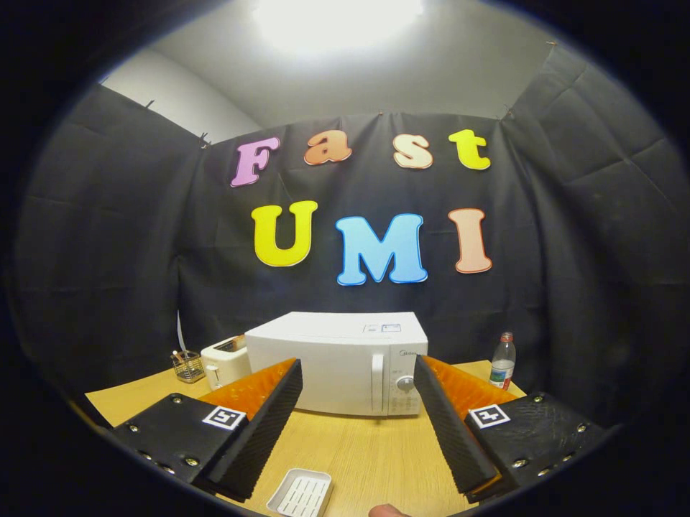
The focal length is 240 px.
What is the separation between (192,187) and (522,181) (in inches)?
66.70

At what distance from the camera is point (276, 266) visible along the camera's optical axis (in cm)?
98.0

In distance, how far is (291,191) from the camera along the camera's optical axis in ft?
3.406

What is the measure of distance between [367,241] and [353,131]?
68.9 cm

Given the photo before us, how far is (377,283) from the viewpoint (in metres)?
0.882

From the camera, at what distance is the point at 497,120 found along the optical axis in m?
0.852

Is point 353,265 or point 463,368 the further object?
point 353,265

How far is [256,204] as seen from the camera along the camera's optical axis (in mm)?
1059

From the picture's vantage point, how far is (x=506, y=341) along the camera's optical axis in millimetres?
402

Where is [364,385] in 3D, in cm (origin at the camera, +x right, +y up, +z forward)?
(3.4, -29.0, 40.5)

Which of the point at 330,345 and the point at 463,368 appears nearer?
the point at 330,345

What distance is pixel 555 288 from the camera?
1.958ft

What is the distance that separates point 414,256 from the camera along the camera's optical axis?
0.865 meters

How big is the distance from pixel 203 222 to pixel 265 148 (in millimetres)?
571

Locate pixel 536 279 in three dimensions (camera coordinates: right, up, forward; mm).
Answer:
(749, -87, 697)

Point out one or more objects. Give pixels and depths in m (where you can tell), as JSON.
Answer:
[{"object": "vertical handle", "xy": [377, 383], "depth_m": 0.390}, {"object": "small wire basket", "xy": [187, 365]}, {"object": "white microwave", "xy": [339, 362], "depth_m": 0.417}, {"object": "small white toaster", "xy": [226, 360], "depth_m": 0.477}, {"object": "light wooden tabletop", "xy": [361, 452]}, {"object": "small white rectangular tray", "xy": [301, 493]}]

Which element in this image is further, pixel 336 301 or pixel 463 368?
pixel 336 301

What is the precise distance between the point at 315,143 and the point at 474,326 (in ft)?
3.936
